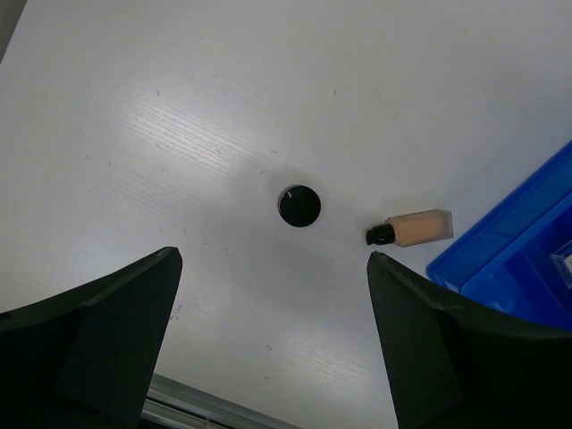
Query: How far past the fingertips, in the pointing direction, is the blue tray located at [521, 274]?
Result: 14 cm
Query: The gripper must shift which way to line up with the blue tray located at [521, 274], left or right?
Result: Right
